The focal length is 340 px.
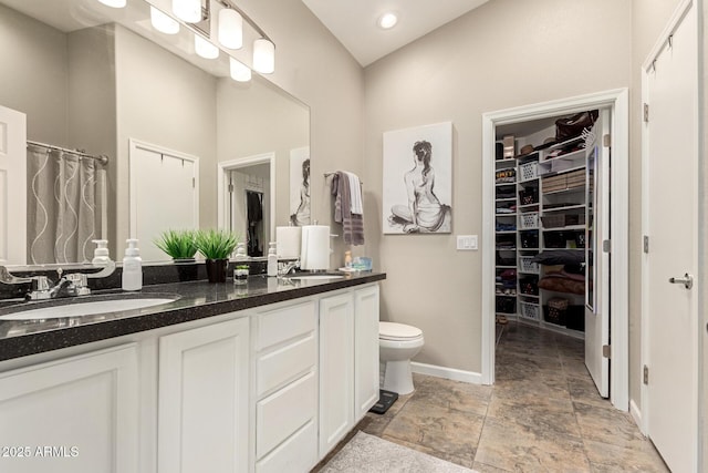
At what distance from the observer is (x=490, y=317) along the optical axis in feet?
8.36

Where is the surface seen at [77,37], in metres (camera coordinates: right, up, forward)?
(-0.98, 0.71, 1.21)

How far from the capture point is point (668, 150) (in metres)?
1.59

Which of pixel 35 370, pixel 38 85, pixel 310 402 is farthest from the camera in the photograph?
pixel 310 402

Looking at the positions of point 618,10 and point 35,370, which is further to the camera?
point 618,10

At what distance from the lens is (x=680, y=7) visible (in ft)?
4.69

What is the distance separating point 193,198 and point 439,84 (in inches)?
83.0

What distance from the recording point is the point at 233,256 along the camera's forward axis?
74.7 inches

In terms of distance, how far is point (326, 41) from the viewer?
8.43 feet

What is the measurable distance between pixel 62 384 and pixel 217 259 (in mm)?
910

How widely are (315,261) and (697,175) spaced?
1814 mm

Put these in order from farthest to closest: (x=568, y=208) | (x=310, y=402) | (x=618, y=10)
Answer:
(x=568, y=208) → (x=618, y=10) → (x=310, y=402)

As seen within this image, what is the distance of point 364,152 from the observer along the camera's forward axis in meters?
3.08

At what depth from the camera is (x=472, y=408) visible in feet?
7.20

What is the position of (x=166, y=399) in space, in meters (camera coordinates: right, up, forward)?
(-0.49, -0.43, 0.89)

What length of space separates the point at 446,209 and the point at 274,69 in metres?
1.57

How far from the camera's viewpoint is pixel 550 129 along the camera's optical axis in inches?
170

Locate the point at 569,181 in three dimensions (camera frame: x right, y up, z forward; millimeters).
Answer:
(2349, 604, 3707)

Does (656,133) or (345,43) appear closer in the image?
(656,133)

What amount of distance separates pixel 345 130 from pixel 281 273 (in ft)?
4.53

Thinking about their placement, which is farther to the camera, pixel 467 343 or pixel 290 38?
pixel 467 343

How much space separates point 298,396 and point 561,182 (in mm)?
3752

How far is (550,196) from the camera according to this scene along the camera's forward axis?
425 cm
